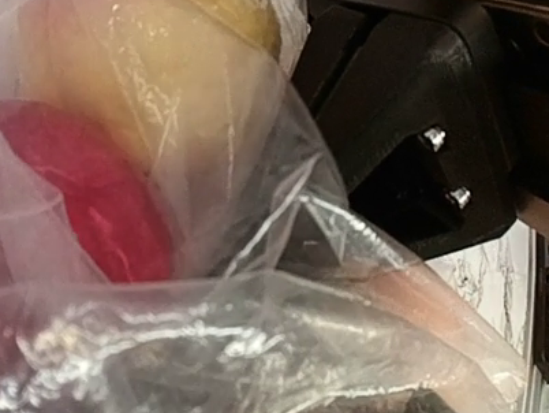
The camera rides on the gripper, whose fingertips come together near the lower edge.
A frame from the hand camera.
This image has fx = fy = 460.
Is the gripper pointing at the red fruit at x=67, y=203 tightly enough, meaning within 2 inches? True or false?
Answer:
False
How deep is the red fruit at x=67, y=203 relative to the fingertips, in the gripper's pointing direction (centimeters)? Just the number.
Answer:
1.1
